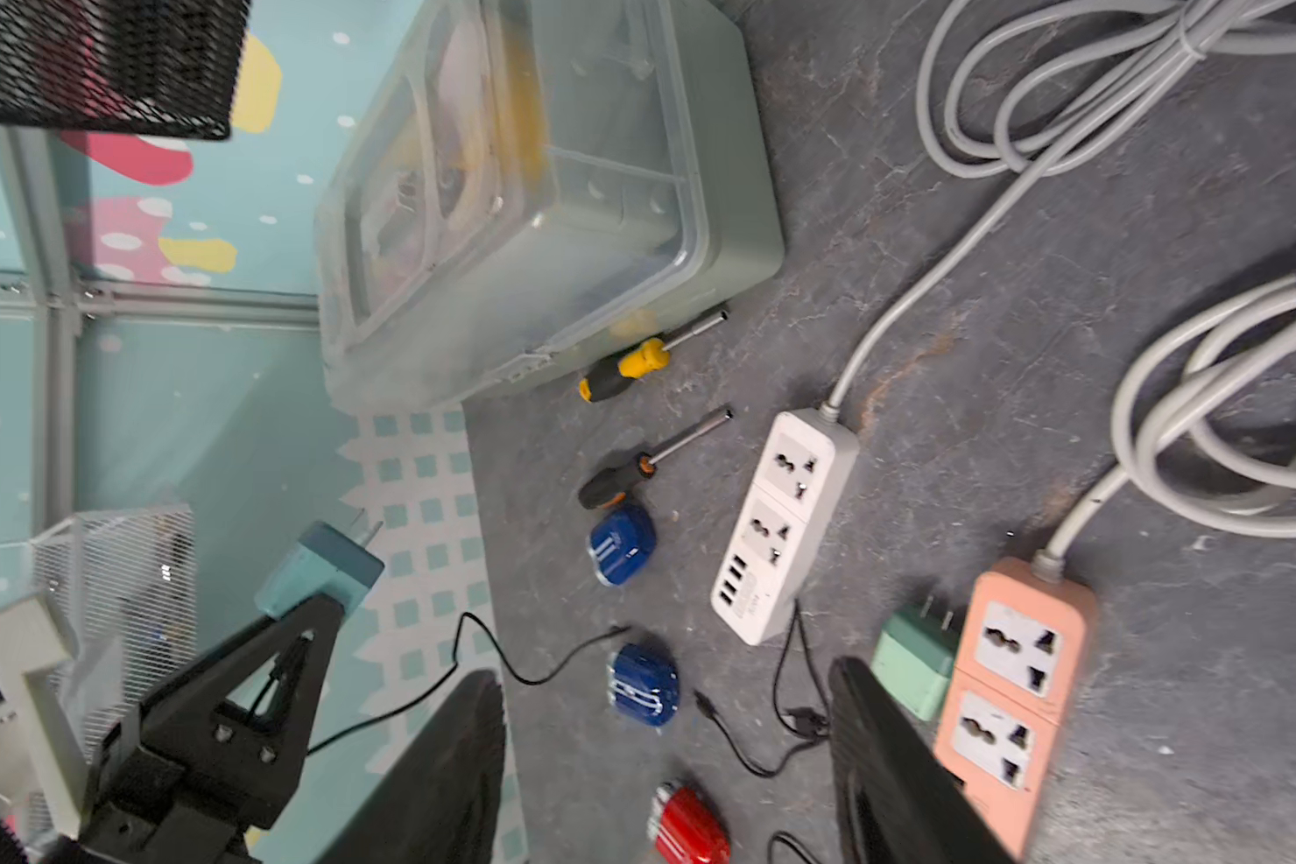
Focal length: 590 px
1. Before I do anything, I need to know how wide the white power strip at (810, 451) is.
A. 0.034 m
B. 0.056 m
B
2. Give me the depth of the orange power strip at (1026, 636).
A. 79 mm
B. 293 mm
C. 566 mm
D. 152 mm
B
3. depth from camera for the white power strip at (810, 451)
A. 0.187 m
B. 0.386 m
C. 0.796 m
B
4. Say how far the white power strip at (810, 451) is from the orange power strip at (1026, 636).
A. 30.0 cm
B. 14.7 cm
B
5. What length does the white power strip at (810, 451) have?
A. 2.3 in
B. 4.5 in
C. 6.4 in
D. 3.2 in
C
